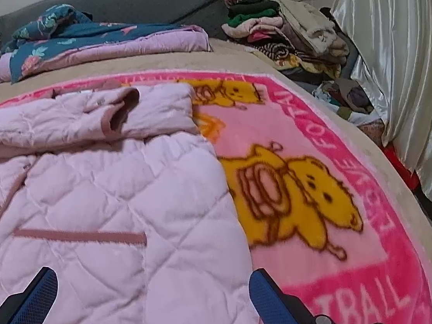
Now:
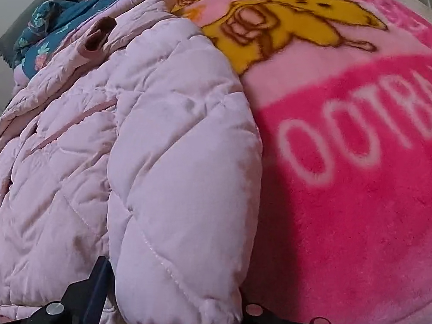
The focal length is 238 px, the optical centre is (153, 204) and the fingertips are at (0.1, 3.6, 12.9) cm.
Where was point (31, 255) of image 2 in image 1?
out of view
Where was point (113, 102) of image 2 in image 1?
[142, 239]
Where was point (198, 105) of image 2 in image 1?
[231, 304]
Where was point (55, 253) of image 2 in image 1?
out of view
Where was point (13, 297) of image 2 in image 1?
out of view
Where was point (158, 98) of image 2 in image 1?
[193, 269]
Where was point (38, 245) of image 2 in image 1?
out of view
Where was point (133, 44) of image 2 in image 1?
[161, 157]
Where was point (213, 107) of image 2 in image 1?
[240, 310]
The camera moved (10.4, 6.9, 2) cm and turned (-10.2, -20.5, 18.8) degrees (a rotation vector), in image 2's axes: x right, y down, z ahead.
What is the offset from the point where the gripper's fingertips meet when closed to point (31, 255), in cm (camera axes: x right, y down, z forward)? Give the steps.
Same point in image 1: out of view, so can't triangulate
Depth ≈ 15.0 cm
Right of the camera ≈ -8.6 cm
Down from the camera ≈ 3.6 cm
Offset = (right, down, depth) - fingertips = (-8.6, 3.6, 15.0) - (0.1, 3.6, 12.9) = (-8.7, 0.0, 2.1) cm
Is that point where the fingertips would close? no
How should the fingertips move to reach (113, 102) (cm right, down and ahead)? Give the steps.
Same point in image 1: (142, 239)
Lens distortion: small
Without the rotation = (142, 239) rotated by (10.2, 20.5, -18.8) degrees = (234, 185)
Parallax in x = 234 - 113 = 121 px
Pixels from centre = 234 - 153 = 81 px
Depth = (focal length × move right - pixels from centre × move ahead) / parallax = (238 × 10.4 - 81 × 2) / 121 = (2475.2 - 162) / 121 = 2313.2 / 121 = 19.1 cm
Right of the camera ≈ -3.5 cm
Down from the camera ≈ -8.9 cm
Offset = (right, down, depth) - fingertips = (-3.5, -8.9, 19.1) - (0.1, 3.6, 12.9) = (-3.6, -12.5, 6.2) cm
Is that point where the fingertips would close? no
